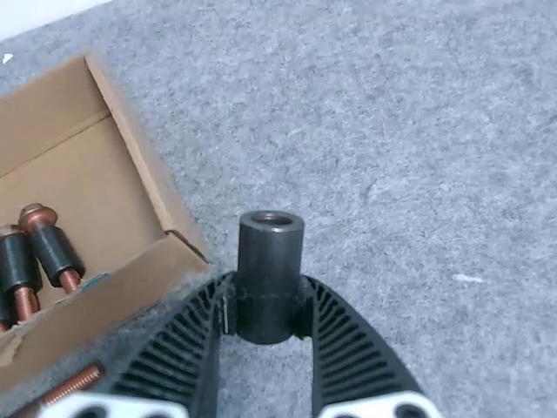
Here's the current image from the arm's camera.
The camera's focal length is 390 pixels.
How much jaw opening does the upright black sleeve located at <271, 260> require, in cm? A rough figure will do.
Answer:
2 cm.
